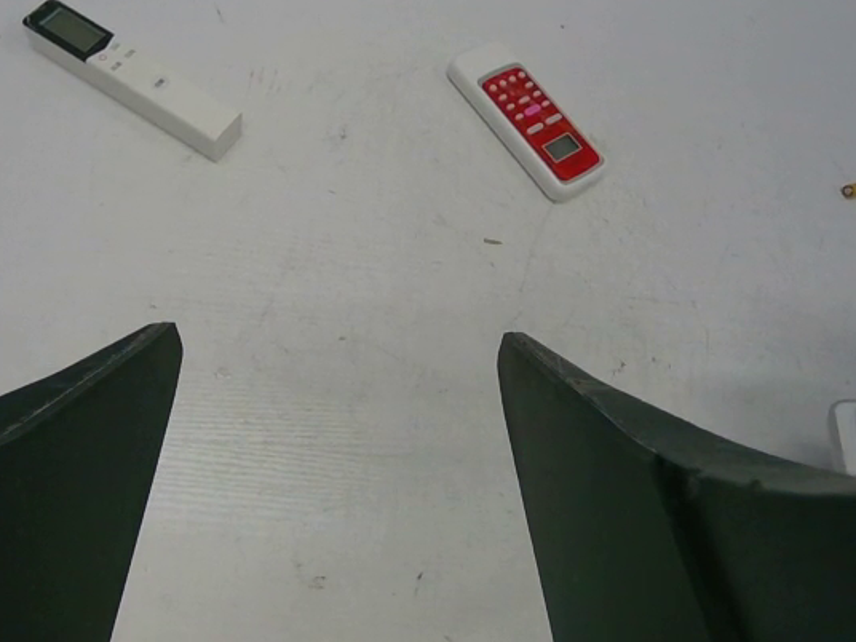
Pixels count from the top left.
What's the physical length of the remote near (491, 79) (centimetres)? 13.2
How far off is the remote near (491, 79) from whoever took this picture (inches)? 17.9
